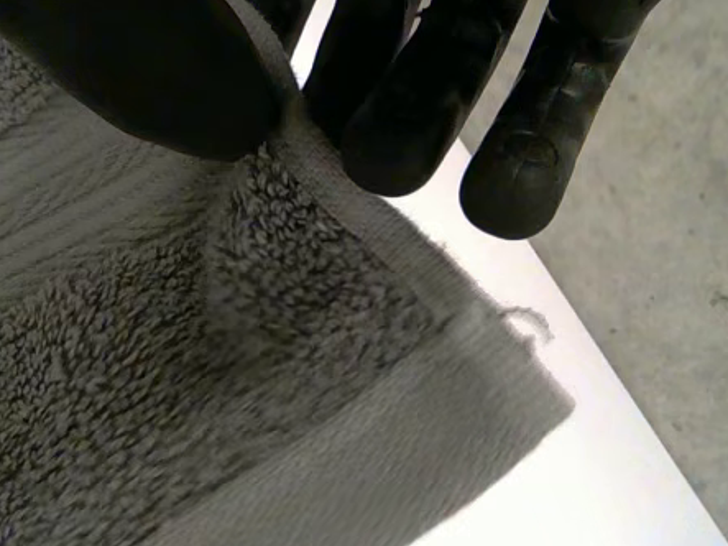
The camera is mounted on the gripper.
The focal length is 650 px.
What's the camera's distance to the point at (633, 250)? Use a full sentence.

Along the camera's viewing axis, the point at (633, 250) is 577 mm out.

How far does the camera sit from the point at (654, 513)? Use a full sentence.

Measured from the camera, the point at (654, 513) is 524 mm away.

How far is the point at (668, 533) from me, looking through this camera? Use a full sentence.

The camera is separated from the point at (668, 533) by 523 mm.

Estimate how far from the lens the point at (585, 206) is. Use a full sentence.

The point at (585, 206) is at a depth of 588 mm.

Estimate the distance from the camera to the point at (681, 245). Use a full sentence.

The point at (681, 245) is at a depth of 558 mm.

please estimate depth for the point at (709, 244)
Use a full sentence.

From where the picture was taken, the point at (709, 244) is about 548 mm away.

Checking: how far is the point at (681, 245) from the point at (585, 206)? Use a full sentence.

The point at (681, 245) and the point at (585, 206) sit about 82 mm from each other.

